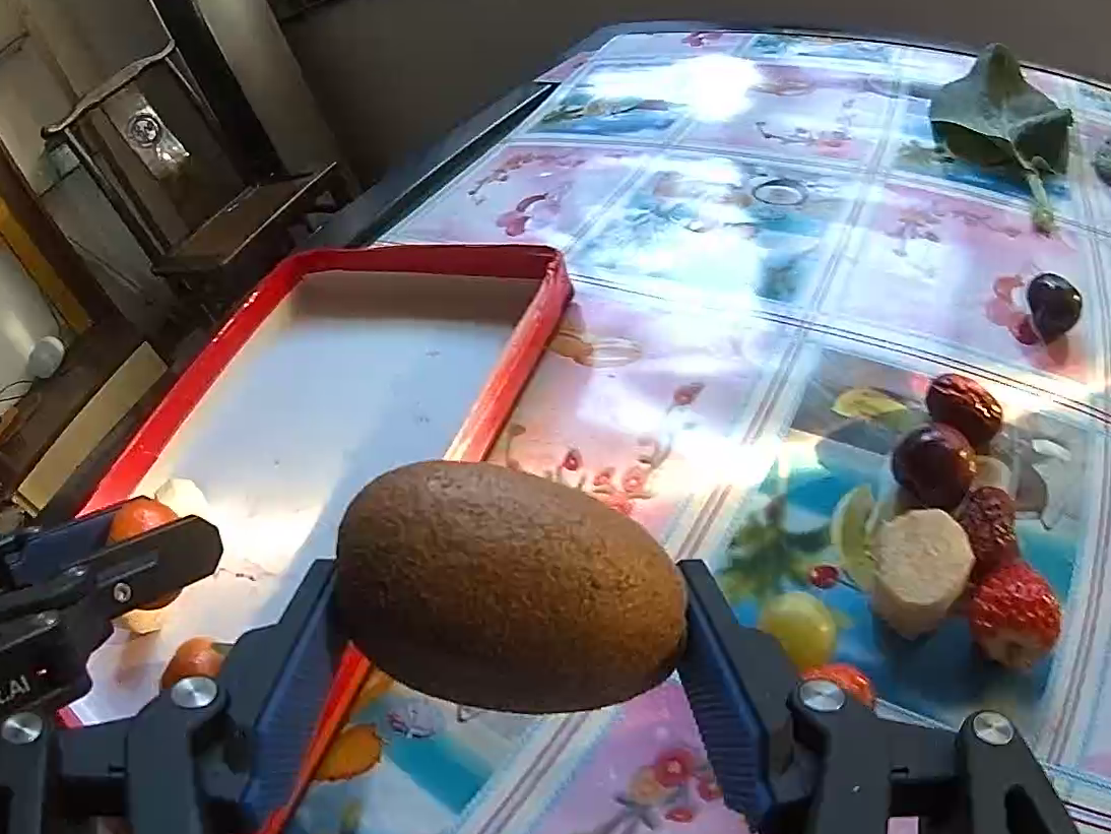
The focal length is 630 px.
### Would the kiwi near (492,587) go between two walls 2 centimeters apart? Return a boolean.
False

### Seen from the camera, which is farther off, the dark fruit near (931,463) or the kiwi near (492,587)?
The dark fruit.

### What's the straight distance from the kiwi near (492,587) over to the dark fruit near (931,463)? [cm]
15.0 centimeters.

